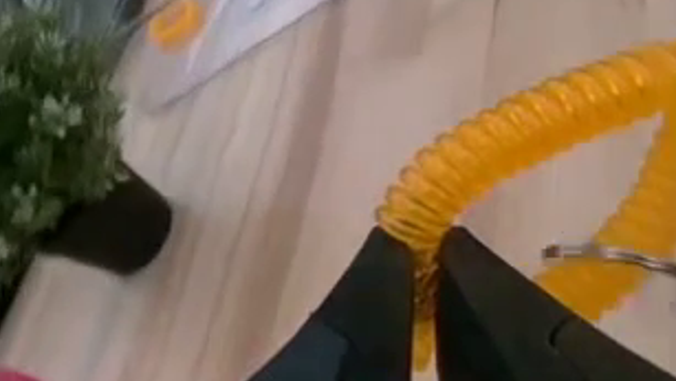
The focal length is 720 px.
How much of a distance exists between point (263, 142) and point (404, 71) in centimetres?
11.4

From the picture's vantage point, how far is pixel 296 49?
53.7 centimetres

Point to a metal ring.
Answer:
(619, 263)

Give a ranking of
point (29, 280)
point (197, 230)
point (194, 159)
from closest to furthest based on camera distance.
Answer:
1. point (197, 230)
2. point (194, 159)
3. point (29, 280)

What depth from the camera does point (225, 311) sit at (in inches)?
17.69

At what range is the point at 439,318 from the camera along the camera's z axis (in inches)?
3.62

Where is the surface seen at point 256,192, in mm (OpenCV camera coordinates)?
(-54, 1, 485)

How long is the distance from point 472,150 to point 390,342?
3.8cm

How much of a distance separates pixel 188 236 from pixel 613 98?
16.88 inches

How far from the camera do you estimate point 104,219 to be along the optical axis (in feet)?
1.527

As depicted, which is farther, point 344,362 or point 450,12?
point 450,12

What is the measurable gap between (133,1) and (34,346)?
0.346 metres

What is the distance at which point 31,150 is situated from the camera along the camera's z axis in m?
0.394

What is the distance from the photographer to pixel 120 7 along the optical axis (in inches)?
27.47

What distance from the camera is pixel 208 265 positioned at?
47.8cm

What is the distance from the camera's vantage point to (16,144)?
15.56 inches

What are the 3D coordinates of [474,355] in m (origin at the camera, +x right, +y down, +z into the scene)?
(0.015, 0.017, 0.076)

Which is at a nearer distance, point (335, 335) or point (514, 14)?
point (335, 335)
